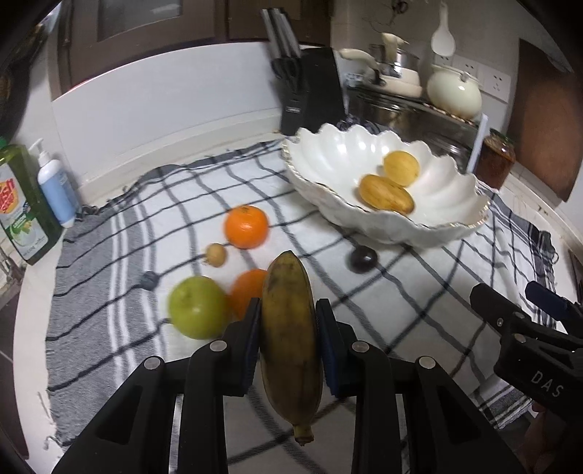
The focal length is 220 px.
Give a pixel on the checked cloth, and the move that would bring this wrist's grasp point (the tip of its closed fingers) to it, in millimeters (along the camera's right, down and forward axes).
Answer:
(401,303), offset (104, 16, 55)

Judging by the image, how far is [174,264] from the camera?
220mm

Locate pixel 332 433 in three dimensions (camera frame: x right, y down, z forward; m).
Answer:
(0.030, 0.126, 0.111)

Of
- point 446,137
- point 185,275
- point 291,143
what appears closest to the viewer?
point 185,275

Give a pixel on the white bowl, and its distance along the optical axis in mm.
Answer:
(394,226), 172 mm

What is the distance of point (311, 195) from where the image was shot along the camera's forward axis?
214mm

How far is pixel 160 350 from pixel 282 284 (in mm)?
130

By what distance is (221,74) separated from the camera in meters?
0.368

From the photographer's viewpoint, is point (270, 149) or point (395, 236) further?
point (270, 149)

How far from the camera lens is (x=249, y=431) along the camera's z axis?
0.114 meters

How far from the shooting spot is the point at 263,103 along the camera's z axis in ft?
1.564

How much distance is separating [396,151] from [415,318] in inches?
10.11

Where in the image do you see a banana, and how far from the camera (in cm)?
(290, 339), 9.4 cm

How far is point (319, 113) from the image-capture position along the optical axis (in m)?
0.454

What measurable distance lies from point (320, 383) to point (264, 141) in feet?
1.638

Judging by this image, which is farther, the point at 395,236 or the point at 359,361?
the point at 395,236

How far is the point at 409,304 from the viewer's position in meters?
0.183

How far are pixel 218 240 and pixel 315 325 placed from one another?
176 mm

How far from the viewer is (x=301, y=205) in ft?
0.947

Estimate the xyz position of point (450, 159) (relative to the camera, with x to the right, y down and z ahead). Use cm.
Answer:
(27.0, -14.7, 28.3)
